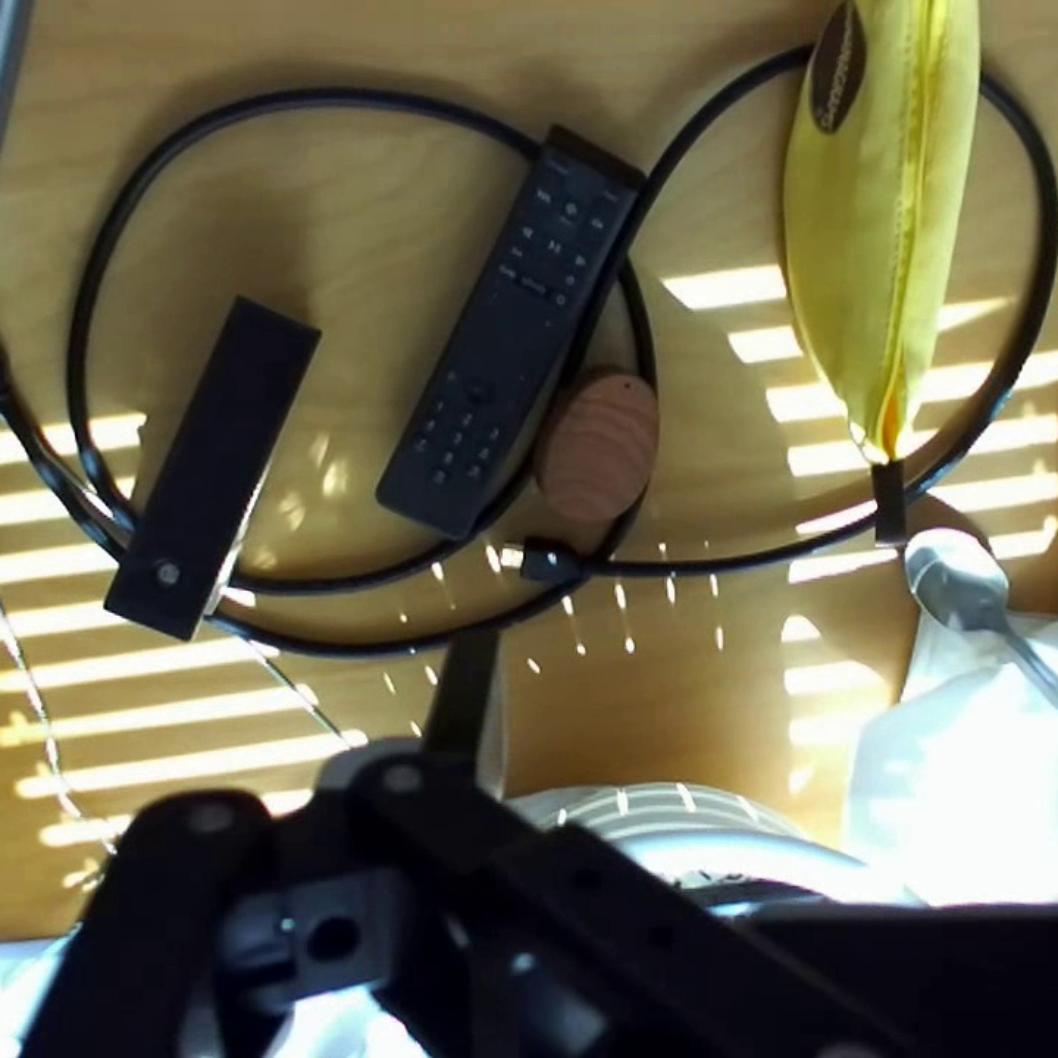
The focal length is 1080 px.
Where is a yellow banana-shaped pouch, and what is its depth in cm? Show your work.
Location: (883, 206)
Opposite edges: (780, 250), (949, 276)
Size in pixels = √((949 − 780)² + (276 − 250)²) = 171 px
Real size ≈ 7.6 cm
Depth = focal length × real size / size in pixels = 1080 × 7.6 / 171 = 48.0 cm
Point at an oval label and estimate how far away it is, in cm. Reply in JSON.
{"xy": [838, 66], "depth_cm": 45.1}
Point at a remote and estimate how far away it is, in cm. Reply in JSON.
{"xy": [516, 329], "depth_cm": 47.3}
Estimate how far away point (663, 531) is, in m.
0.528
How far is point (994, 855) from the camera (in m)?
0.524
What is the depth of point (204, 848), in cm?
10.1
